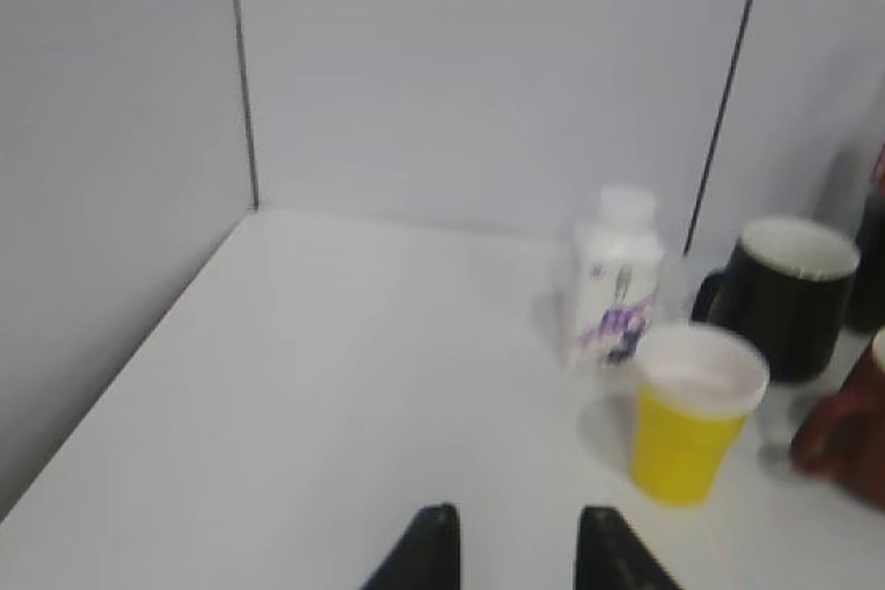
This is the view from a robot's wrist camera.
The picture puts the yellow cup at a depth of 46 cm.
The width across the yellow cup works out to 6 cm.
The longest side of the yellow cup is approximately 10 cm.
